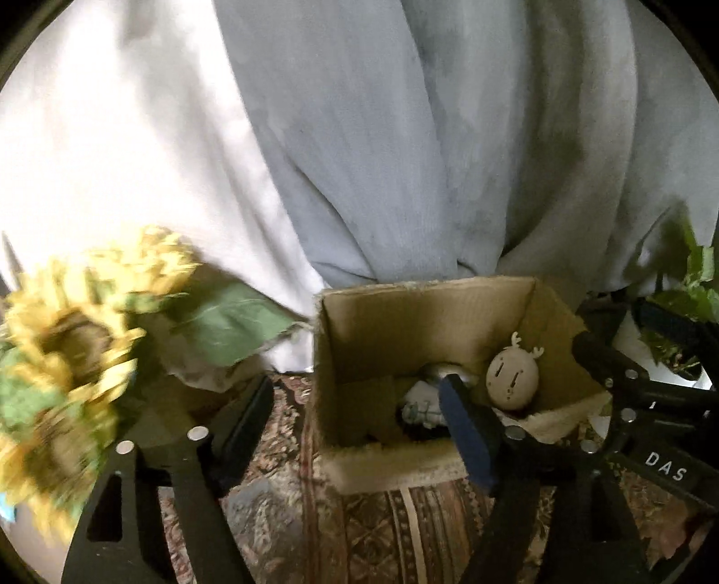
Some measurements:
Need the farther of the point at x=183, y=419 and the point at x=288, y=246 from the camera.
point at x=288, y=246
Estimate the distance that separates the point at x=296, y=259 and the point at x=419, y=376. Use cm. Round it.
20
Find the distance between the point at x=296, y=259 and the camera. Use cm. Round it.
29
